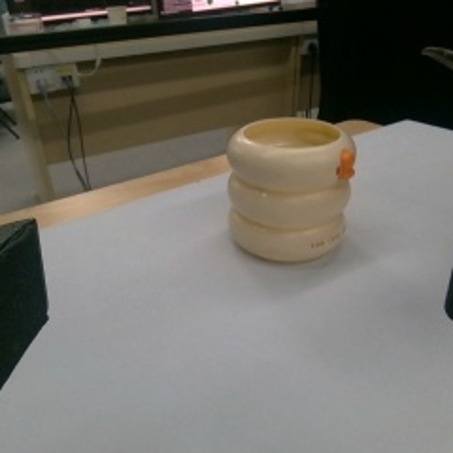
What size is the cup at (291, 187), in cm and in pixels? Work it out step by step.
Actual size ≈ 12.9 cm
Edges: (291, 117), (291, 261)
Apparent size = 261 - 117 = 144 px
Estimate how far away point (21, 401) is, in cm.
24.3
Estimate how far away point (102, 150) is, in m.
1.631
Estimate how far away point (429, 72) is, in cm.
129.0
